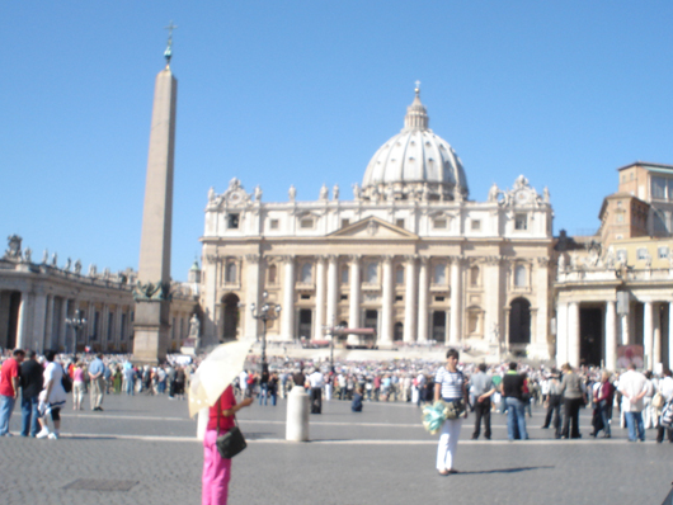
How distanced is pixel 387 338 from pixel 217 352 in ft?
220

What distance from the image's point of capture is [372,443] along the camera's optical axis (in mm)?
13304

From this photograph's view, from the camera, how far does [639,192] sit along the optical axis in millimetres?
63037

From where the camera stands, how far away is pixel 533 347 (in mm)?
70032

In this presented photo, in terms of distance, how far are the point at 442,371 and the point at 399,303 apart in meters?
64.3

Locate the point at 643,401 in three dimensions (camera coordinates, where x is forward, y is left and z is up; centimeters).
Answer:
(1414, -525, -255)

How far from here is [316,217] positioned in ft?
255

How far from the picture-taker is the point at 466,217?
75.7m

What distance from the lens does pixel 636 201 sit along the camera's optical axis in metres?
59.7

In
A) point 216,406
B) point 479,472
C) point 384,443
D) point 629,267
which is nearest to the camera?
point 216,406

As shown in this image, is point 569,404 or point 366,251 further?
point 366,251

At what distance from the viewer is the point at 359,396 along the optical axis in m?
22.5

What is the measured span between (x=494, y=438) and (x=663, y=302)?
34.5 meters

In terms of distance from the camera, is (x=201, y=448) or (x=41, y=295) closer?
(x=201, y=448)

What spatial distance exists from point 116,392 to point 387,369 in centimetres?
1459

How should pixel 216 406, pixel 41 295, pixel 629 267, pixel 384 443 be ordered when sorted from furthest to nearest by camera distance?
pixel 41 295 > pixel 629 267 > pixel 384 443 > pixel 216 406

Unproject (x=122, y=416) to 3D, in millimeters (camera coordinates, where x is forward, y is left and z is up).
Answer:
(17470, 4380, -3374)

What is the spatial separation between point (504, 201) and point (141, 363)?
179 ft

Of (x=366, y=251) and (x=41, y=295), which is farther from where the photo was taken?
(x=366, y=251)

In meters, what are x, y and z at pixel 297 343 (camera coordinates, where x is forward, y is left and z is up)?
(69.35, 3.17, -7.47)

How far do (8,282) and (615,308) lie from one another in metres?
39.0

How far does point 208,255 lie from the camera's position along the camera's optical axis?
78.7m

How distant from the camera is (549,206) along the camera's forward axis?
7481cm
